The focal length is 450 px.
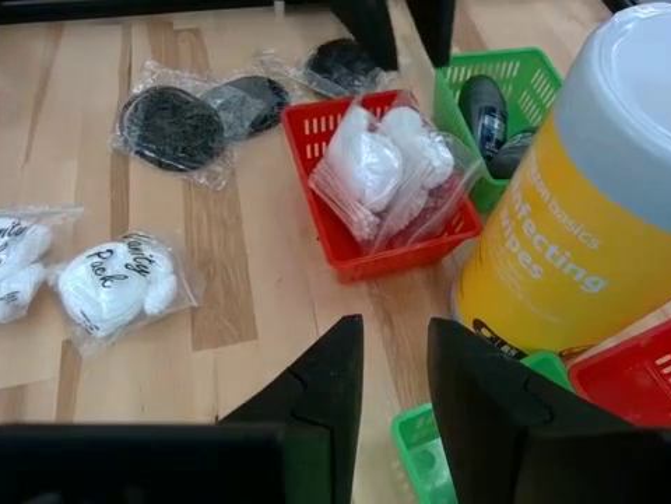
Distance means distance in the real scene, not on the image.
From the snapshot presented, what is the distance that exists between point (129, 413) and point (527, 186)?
0.907ft

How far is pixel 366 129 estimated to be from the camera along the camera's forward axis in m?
0.343

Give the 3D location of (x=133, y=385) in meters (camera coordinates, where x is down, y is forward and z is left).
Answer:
(0.089, 0.307, 0.135)

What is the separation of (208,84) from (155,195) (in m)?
0.135

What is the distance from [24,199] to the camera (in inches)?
14.95

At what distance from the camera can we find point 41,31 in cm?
49.0

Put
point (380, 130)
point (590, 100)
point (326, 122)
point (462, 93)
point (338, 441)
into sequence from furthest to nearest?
point (462, 93), point (326, 122), point (380, 130), point (590, 100), point (338, 441)

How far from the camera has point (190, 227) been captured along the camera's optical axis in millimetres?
372

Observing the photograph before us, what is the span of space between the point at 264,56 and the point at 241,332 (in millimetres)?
309

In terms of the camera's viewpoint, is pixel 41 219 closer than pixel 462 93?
Yes

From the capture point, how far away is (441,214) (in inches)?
13.02

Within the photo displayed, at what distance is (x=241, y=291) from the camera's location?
0.346 metres

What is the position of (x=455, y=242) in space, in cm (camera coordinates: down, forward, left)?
(-0.6, 31.7, -8.5)

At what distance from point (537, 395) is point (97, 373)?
1.037ft

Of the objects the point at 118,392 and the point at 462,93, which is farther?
the point at 462,93

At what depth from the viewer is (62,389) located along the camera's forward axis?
0.304m

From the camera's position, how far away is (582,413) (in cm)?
6.0

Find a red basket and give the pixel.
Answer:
(325, 231)
